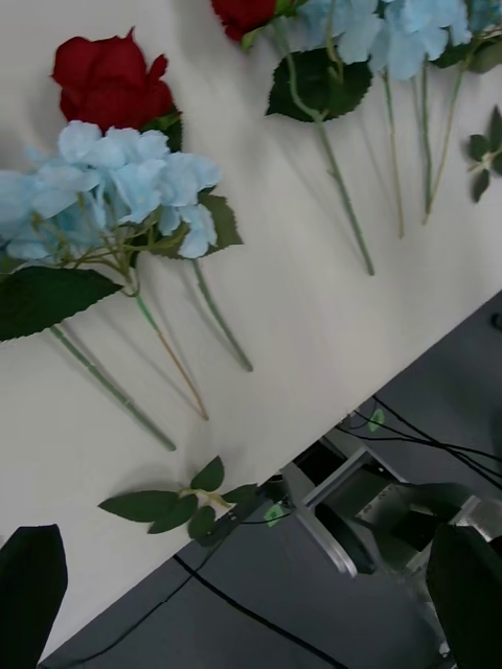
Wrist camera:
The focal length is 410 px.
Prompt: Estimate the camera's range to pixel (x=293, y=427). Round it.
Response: Roughly 49 cm from the viewpoint.

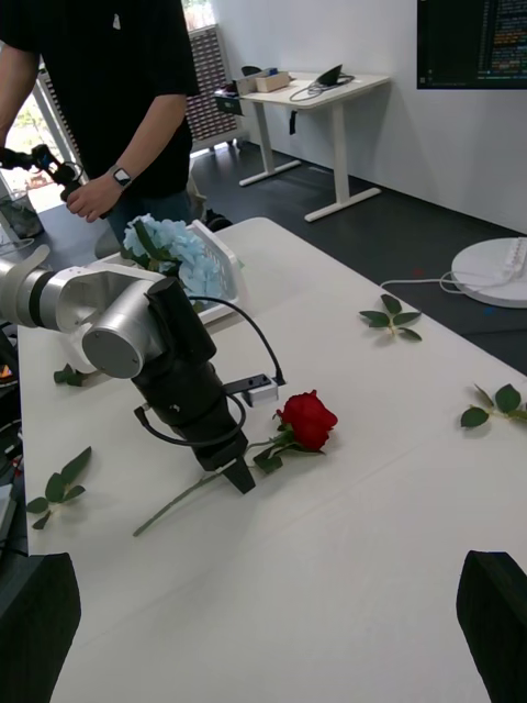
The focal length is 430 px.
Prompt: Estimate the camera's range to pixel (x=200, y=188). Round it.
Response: Roughly 381 cm from the viewpoint.

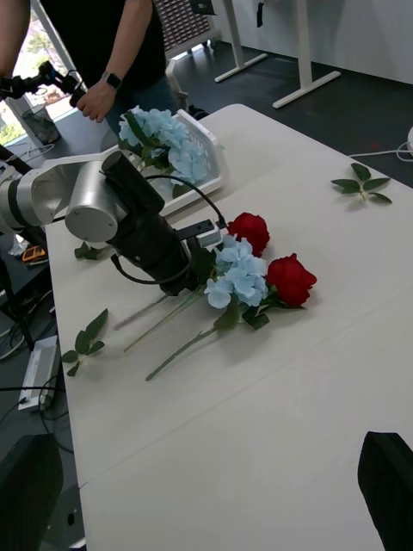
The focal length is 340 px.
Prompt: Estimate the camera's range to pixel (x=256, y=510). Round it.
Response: Roughly 38 cm from the viewpoint.

